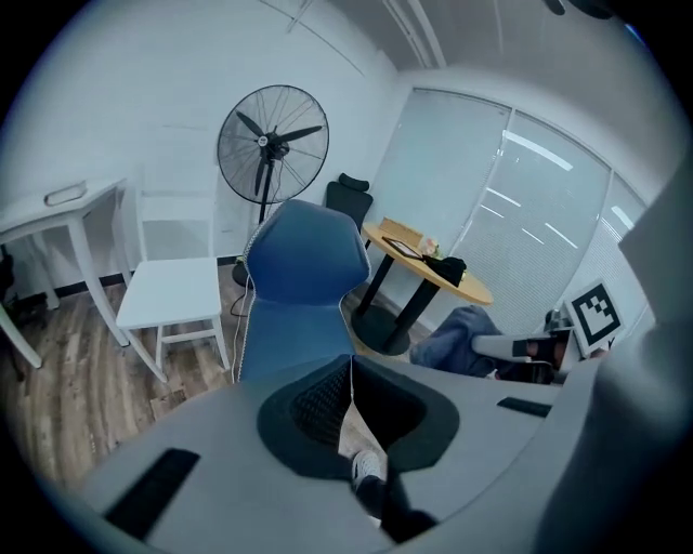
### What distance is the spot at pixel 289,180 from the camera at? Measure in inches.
Roughly 37.7 inches from the viewpoint.

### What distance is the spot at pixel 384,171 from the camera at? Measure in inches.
Roughly 63.0 inches from the viewpoint.

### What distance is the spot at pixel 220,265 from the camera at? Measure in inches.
Roughly 49.1 inches from the viewpoint.

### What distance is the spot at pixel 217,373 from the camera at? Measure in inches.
Roughly 23.8 inches from the viewpoint.

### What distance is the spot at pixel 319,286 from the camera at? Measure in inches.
Roughly 24.9 inches from the viewpoint.

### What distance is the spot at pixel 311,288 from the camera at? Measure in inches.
Roughly 24.6 inches from the viewpoint.

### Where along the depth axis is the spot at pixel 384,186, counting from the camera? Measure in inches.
That's 64.4 inches.

